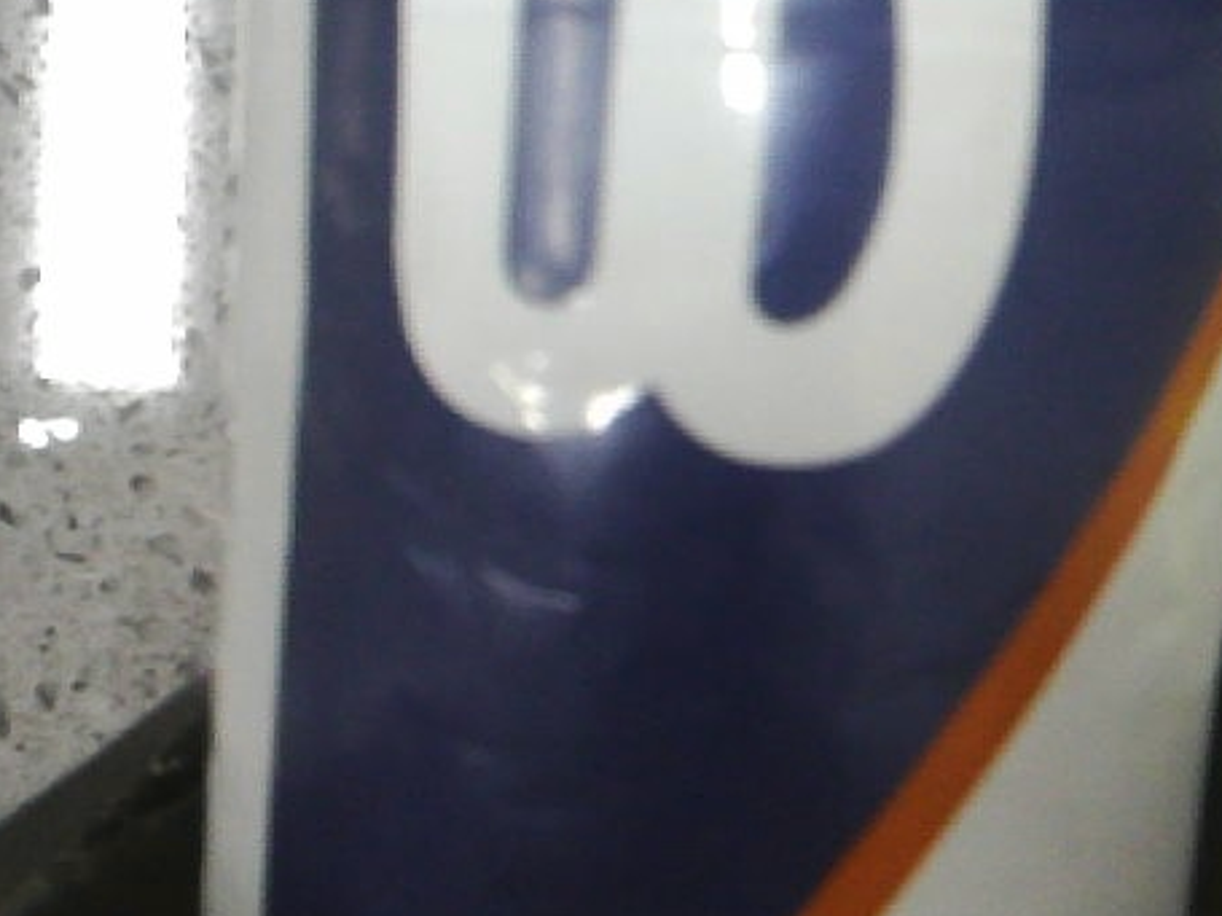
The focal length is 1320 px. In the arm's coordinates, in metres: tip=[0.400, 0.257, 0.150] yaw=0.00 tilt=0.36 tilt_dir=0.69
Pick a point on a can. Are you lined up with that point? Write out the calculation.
Can: at (761, 157)
Going straight down, the gripper lands at: (729, 743)
Error right in the image ≈ -0.010 m, after correcting for the viewing angle (in raw pixels, the point is right of the landing spot)
Error up in the image ≈ 0.050 m
Image right, in the arm's axes = (cos(yaw), sin(yaw)) = (cos(0.00), sin(0.00)) = (1.000, 0.000)
Image up, in the arm's axes = (-sin(yaw), cos(yaw)) = (0.000, 1.000)
Move = error right × image right + error up × image up = -0.010 × (1.000, 0.000) + 0.050 × (0.000, 1.000) = (-0.010, 0.050) m
Target = tip + move = (0.400, 0.257) + (-0.010, 0.050) = (0.390, 0.307) m
Distance to move = √((-0.010)² + 0.050²) = 0.051 m
Lined up (within 0.02 m)? 0.051 ≥ 0.02, so no
